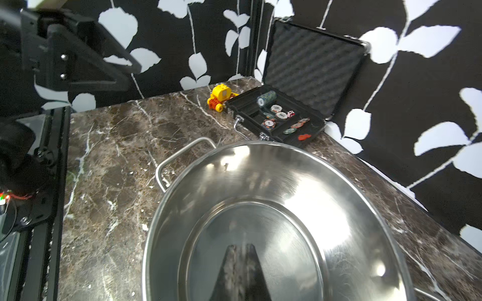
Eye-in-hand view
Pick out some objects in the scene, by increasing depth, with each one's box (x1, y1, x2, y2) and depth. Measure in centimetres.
large metal bowl: [142, 141, 416, 301], 32.3 cm
poker chip: [262, 120, 275, 129], 53.5 cm
open black case: [227, 19, 369, 148], 53.5 cm
yellow toy vehicle: [207, 84, 238, 112], 58.0 cm

